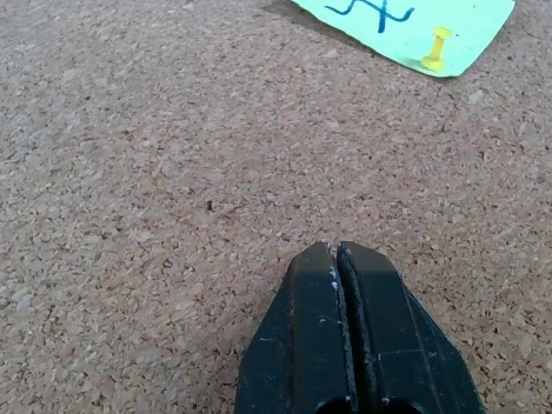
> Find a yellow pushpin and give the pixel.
<437, 49>
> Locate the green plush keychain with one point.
no green plush keychain in this image
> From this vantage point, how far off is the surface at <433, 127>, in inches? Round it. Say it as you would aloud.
five inches
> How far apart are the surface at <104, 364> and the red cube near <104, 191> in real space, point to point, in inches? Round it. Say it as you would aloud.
no red cube in view
